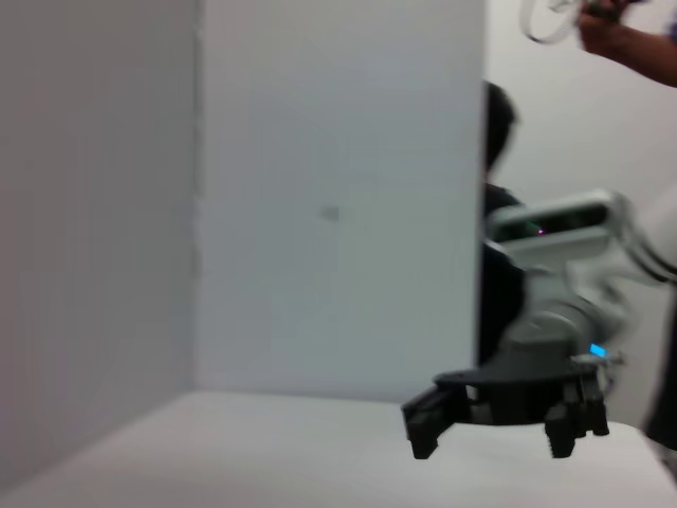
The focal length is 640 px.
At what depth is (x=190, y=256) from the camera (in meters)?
0.93

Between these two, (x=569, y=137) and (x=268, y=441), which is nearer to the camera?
(x=268, y=441)

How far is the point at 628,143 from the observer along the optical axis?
5.598 ft

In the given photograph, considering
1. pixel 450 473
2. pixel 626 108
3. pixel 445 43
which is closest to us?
pixel 450 473

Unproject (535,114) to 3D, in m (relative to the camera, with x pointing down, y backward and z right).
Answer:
(-0.384, -1.747, 0.550)

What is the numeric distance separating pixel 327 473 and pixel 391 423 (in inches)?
6.73

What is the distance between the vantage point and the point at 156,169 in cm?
83.0

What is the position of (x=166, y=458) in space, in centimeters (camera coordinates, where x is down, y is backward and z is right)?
(21.4, -68.8, -17.5)

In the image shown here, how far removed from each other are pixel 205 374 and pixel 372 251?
0.31m

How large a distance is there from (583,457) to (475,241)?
304mm

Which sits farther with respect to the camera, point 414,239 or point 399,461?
point 414,239

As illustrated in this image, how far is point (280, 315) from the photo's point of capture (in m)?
0.93

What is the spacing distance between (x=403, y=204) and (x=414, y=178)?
38mm

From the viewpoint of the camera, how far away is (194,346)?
0.96 meters

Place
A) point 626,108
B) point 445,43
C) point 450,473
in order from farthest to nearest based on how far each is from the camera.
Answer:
point 626,108 → point 445,43 → point 450,473

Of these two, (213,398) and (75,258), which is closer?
(75,258)

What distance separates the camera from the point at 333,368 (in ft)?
3.01

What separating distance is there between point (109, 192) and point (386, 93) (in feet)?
1.26

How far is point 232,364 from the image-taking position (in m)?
0.95

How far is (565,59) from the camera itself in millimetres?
1723

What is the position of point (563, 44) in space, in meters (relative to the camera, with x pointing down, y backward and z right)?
(-0.562, -1.723, 0.613)

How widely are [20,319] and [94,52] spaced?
0.967ft

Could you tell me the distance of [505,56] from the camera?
175.0cm
